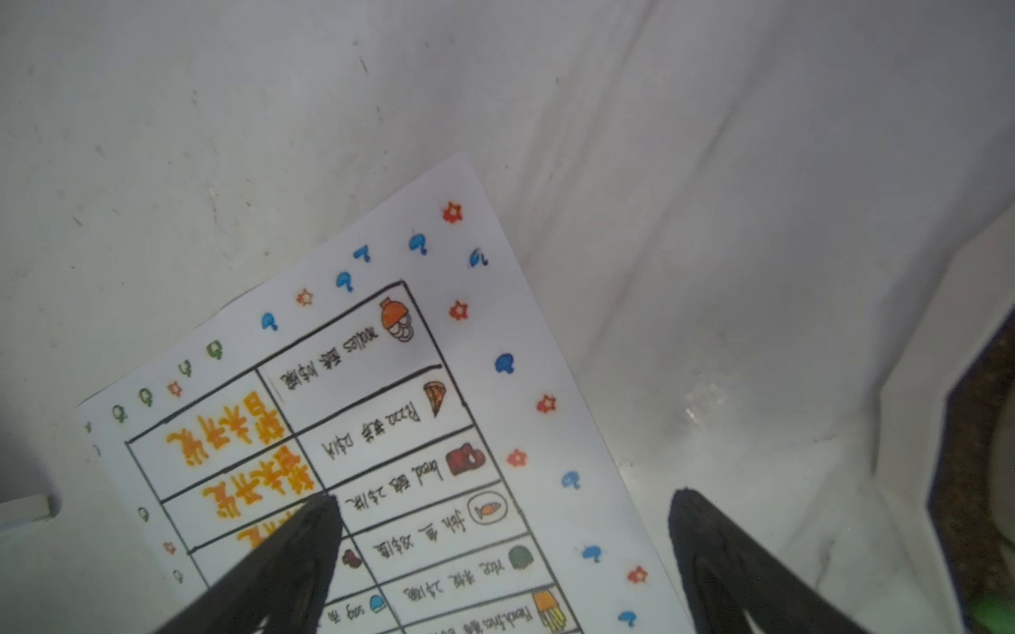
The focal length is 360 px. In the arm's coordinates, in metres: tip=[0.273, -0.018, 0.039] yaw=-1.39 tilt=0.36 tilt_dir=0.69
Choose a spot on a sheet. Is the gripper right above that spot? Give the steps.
Sheet: pixel (378, 381)
Going straight down, the gripper lands at: (520, 446)
Gap right in the picture ~ -0.054 m
Gap up in the picture ~ 0.019 m
Picture right, in the arm's axes = (cos(yaw), sin(yaw)) = (cos(-1.39), sin(-1.39)) = (0.180, -0.984)
Picture up, in the arm's axes = (-sin(yaw), cos(yaw)) = (0.984, 0.180)
Move = gap right * picture right + gap up * picture up = -0.054 * (0.180, -0.984) + 0.019 * (0.984, 0.180) = (0.009, 0.057) m
New position = tip + move = (0.273, -0.018) + (0.009, 0.057) = (0.282, 0.039) m
Length of the move = sqrt(0.009**2 + 0.057**2) = 0.058 m
Lined up (within 0.02 m)? 0.058 >= 0.02, so no
